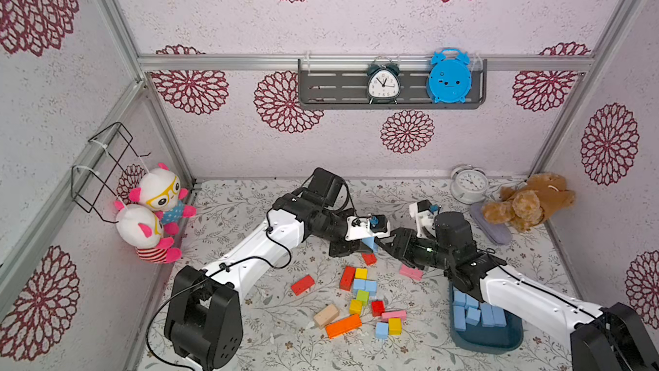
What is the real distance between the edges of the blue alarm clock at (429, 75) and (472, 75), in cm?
10.8
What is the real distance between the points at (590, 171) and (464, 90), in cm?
43.8
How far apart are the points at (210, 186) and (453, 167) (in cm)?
82.1
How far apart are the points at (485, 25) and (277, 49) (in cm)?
52.4
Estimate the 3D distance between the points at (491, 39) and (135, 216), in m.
0.98
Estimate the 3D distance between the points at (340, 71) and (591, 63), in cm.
65.5
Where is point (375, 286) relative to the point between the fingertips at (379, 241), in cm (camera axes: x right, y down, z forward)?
-0.3, 12.5, 10.7
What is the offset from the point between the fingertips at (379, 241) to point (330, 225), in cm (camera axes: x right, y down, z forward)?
-11.2, -4.1, -11.8
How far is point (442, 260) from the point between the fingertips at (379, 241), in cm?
17.3
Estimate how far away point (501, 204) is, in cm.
105.4
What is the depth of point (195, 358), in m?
0.50
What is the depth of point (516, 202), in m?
0.98
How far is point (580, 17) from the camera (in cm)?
87.7
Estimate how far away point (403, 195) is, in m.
1.20
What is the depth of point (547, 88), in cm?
103.5
